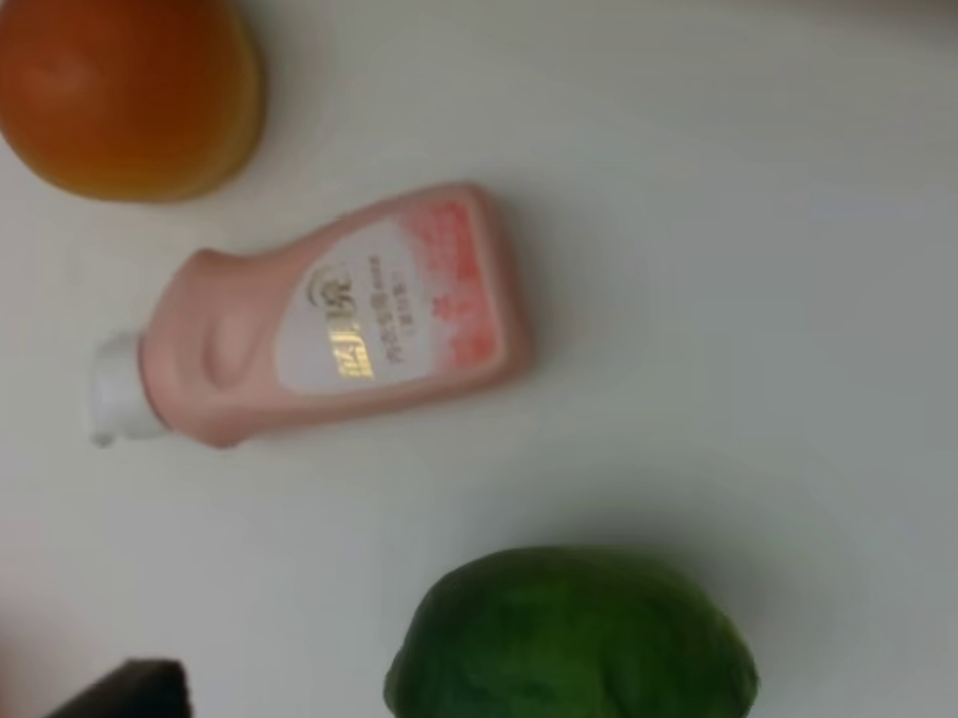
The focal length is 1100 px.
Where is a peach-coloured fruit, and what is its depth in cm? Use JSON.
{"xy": [128, 78], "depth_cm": 26.8}
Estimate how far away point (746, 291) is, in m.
0.301
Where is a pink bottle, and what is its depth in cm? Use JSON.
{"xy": [334, 322], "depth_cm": 27.8}
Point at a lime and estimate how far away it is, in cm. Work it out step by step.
Position in the image: (569, 675)
Endpoints: (386, 678), (758, 678)
Size in the image = 758 - 386 = 372 px
Actual size: about 8.8 cm
Distance = focal length * actual size / size in the image = 1100 * 8.8 / 372 = 26.0 cm
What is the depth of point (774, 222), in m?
0.301
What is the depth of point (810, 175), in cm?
30.2
